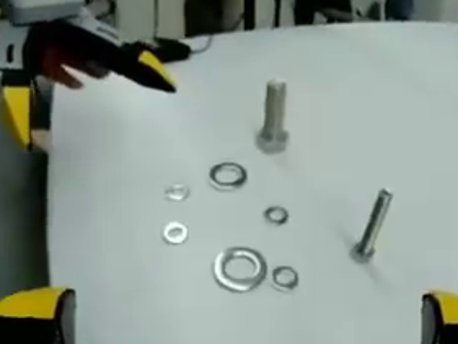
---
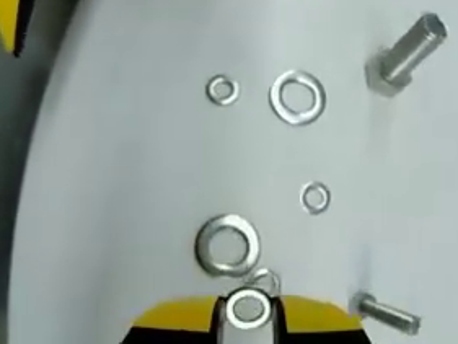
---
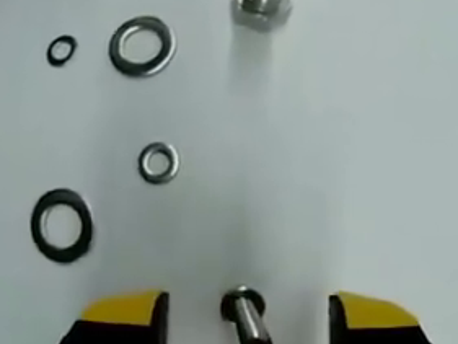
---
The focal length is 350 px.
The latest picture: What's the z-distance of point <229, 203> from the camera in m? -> approx. 0.157 m
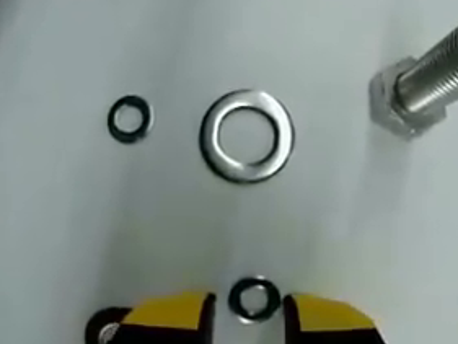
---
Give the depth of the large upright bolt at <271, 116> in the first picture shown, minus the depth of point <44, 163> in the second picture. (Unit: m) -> 0.127 m
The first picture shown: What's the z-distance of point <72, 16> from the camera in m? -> approx. 0.259 m
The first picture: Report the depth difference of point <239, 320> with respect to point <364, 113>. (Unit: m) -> approx. -0.199 m
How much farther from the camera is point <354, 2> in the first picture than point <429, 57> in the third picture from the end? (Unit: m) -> 1.855 m
